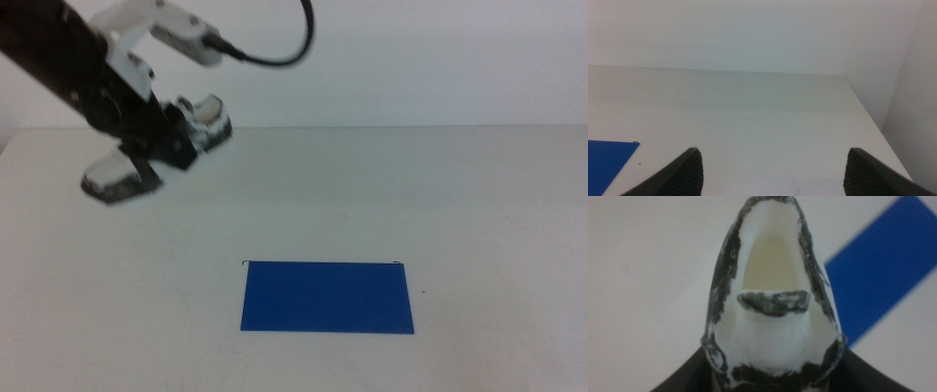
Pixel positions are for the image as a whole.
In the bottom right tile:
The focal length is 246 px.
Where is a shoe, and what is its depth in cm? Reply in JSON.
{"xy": [773, 326], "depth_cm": 9.3}
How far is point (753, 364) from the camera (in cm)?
9.0
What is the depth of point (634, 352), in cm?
31.0
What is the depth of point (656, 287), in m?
0.32
